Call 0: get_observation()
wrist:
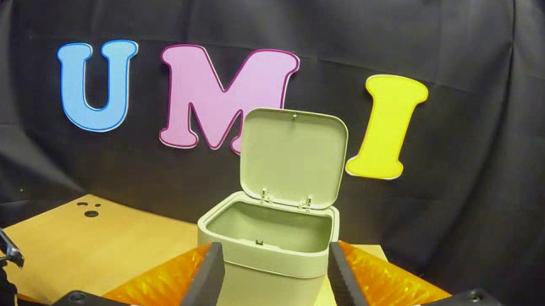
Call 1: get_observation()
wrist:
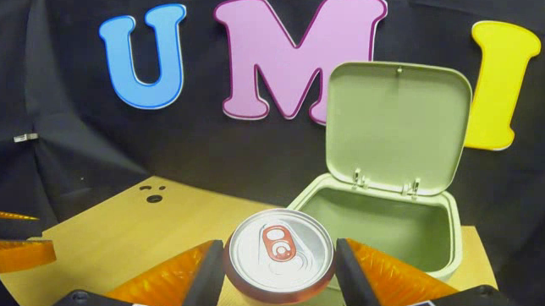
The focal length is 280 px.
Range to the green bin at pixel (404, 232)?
15.6 inches from the camera.
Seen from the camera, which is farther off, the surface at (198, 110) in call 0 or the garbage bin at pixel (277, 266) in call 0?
The surface at (198, 110) in call 0 lies farther out.
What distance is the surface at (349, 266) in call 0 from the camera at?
4.7 inches.
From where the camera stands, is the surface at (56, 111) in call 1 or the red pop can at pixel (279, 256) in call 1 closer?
Looks like the red pop can at pixel (279, 256) in call 1.
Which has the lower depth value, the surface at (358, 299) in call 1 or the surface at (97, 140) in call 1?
The closer one is the surface at (358, 299) in call 1.
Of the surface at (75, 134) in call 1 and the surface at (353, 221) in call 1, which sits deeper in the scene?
Looks like the surface at (75, 134) in call 1.
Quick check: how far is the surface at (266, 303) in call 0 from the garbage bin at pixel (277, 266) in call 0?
The distance is about 3.7 inches.
